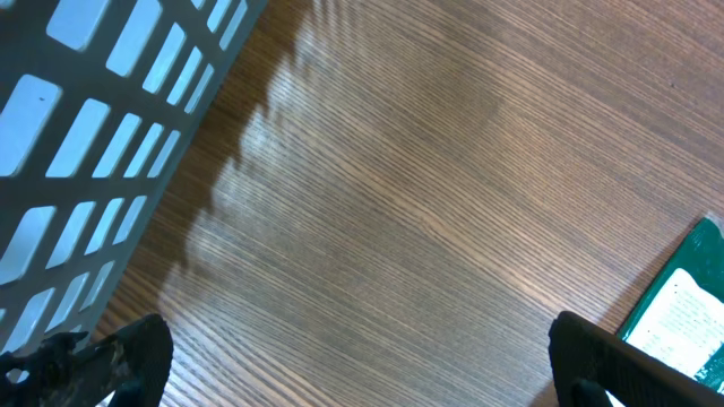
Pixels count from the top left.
Q1. If a hand at the photo's centre reaches for the large green packet at pixel x=697, y=258, does it go right or left?
A1. Right

Q2. Starting at the middle of the photo, does the path to the large green packet at pixel x=697, y=258 head away from or towards the left border?
A2. Away from

Q3. Scanning this image left to right, as in English, would you reach the grey basket at pixel x=117, y=63 after or before the centre?
A3. Before

